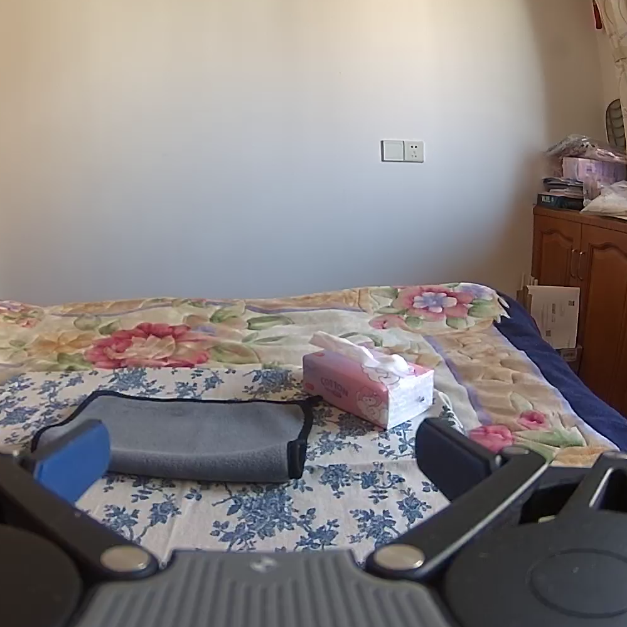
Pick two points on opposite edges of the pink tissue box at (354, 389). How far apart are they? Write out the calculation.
Physical span ≈ 17.4 cm
Edge pixels: (303, 381), (432, 401)
Span in pixels = √((432 - 303)² + (401 - 381)²) = 131 px
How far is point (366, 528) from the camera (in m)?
0.357
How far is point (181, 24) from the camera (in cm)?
163.0
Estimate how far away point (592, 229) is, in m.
1.268
